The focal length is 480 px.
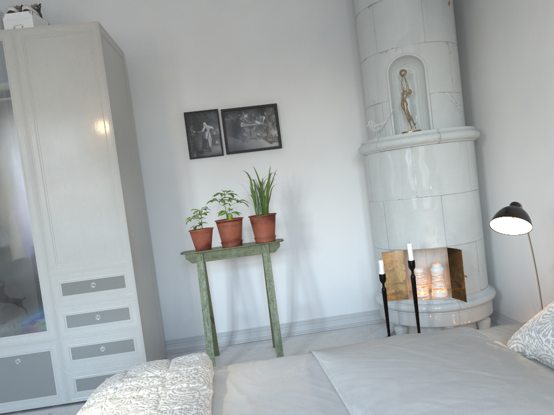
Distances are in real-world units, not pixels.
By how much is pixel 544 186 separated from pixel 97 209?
250cm

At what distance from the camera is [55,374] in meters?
2.79

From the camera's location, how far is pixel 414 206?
2929 millimetres

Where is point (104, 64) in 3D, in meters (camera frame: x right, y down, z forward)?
(-0.98, -0.87, 2.74)

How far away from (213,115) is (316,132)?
78 cm

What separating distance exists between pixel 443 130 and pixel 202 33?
73.1 inches

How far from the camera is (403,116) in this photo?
10.0 feet

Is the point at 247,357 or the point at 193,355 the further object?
the point at 247,357

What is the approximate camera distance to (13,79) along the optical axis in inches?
106

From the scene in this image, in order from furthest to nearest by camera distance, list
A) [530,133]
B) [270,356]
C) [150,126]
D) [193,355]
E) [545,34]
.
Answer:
1. [150,126]
2. [270,356]
3. [530,133]
4. [545,34]
5. [193,355]

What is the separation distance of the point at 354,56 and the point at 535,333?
2.73 m

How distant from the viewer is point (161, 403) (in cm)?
122

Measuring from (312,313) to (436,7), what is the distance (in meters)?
2.25

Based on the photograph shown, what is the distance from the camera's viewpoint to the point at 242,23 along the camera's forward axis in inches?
138

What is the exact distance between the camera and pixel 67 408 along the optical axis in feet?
9.07

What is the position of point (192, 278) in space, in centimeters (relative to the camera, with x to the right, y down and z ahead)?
(-63, 46, 357)

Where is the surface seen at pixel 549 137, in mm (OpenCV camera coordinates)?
(1427, -413, 2514)

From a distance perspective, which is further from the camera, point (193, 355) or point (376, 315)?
point (376, 315)

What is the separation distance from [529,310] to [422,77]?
1.56 metres

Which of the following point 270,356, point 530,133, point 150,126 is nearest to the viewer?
point 530,133

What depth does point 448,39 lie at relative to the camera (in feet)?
9.68

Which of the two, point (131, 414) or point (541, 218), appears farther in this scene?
point (541, 218)

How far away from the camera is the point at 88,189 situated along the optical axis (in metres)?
2.76
